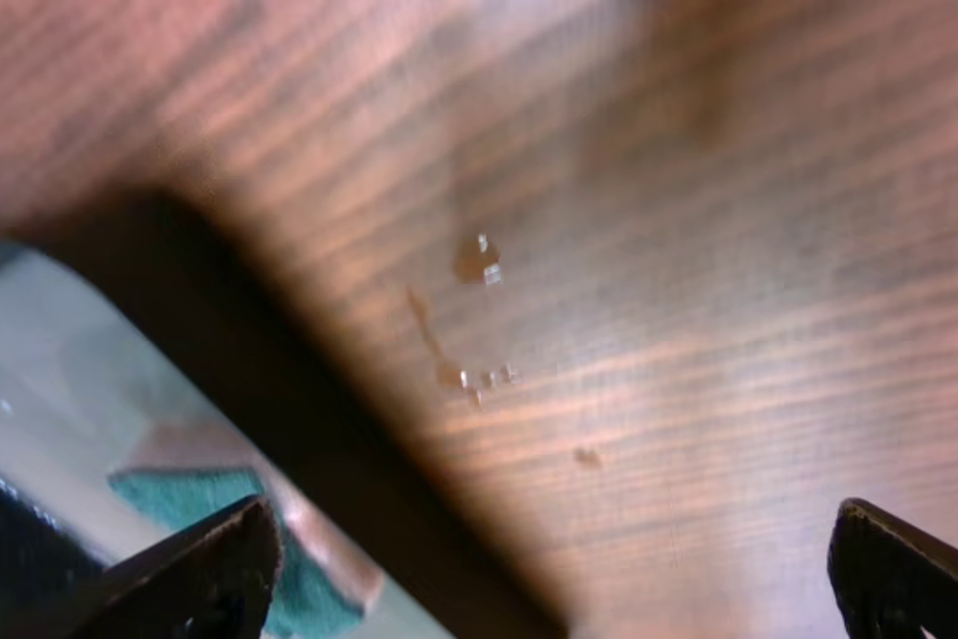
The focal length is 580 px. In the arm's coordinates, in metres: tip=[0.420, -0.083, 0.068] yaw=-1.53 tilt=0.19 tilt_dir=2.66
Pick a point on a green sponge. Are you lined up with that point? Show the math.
Green sponge: at (176, 496)
Going straight down, the gripper lands at: (580, 295)
Error right in the picture ≈ -0.156 m
Error up in the picture ≈ -0.103 m
Picture right, in the arm's axes = (cos(yaw), sin(yaw)) = (cos(-1.53), sin(-1.53)) = (0.041, -0.999)
Picture up, in the arm's axes = (-sin(yaw), cos(yaw)) = (0.999, 0.041)
Move = error right × picture right + error up × picture up = -0.156 × (0.041, -0.999) + (-0.103) × (0.999, 0.041) = (-0.109, 0.152) m
Target = tip + move = (0.420, -0.083) + (-0.109, 0.152) = (0.311, 0.069) m
Distance to move = √((-0.109)² + 0.152²) = 0.187 m
Lined up (within 0.02 m)? 0.187 ≥ 0.02, so no
